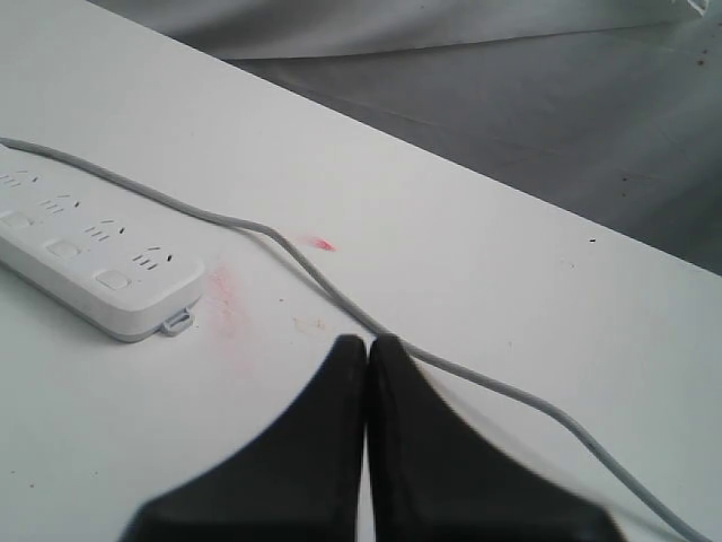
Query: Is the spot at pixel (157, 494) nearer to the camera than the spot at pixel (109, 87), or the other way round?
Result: The spot at pixel (157, 494).
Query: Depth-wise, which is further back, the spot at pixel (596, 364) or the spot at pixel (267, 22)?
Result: The spot at pixel (267, 22).
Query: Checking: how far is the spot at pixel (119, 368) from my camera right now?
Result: 33.1cm.
